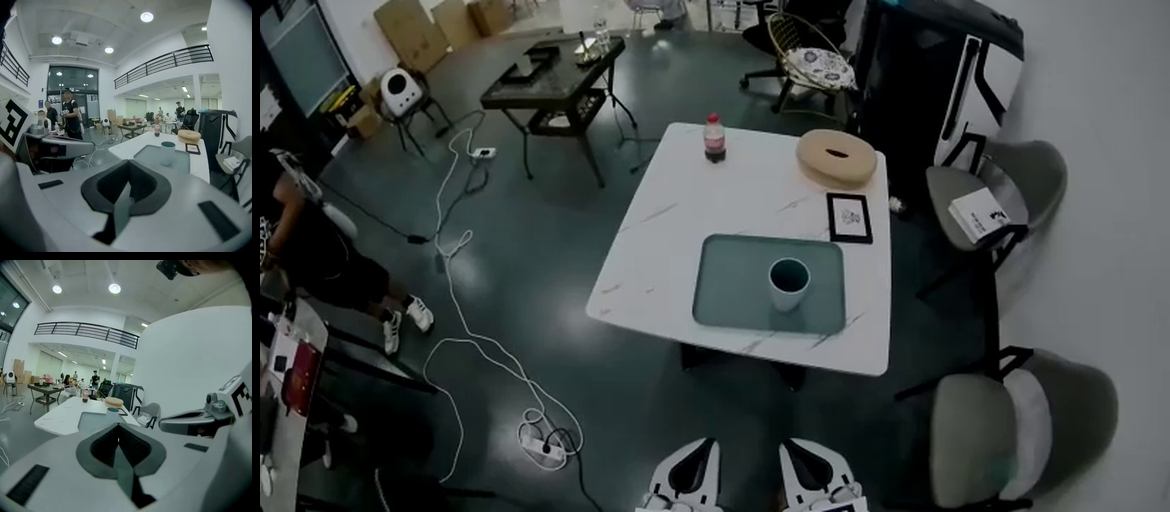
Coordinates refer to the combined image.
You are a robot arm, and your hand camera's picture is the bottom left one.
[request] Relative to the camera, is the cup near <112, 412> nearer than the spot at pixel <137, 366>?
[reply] yes
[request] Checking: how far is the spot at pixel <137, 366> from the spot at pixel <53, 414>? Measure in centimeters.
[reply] approximately 294.9 centimeters
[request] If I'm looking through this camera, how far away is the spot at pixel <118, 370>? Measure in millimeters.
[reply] approximately 6000 millimeters
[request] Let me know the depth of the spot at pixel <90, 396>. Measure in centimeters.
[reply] approximately 209.4 centimeters
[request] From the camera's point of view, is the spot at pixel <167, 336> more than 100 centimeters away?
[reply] yes
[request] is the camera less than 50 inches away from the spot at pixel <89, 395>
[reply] no
